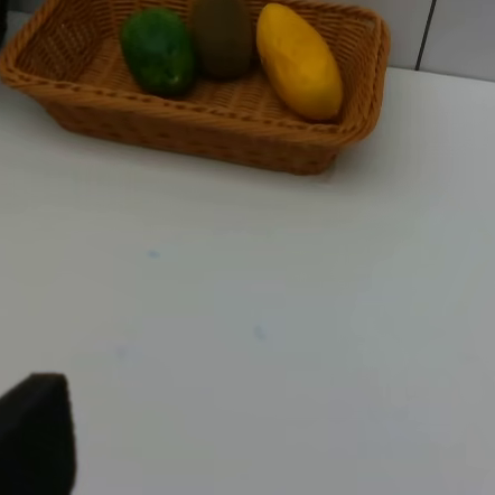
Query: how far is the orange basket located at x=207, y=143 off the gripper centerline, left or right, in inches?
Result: left 2.1
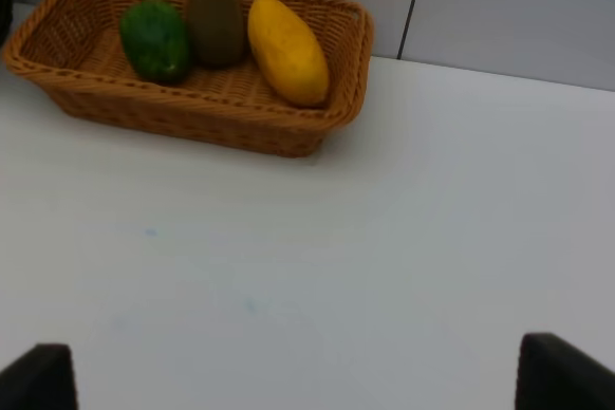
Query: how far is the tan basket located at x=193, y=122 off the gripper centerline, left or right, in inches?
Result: left 2.4
